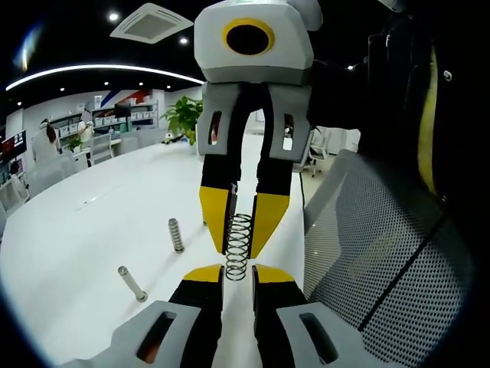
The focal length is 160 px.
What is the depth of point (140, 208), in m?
0.33
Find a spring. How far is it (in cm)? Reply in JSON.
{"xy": [240, 253], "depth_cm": 10.5}
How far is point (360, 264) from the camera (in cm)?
13.5
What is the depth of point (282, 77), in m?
0.09
